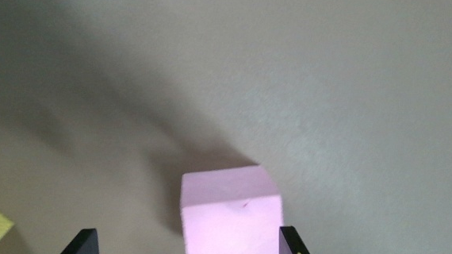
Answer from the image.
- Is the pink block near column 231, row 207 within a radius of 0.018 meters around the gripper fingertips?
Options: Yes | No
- No
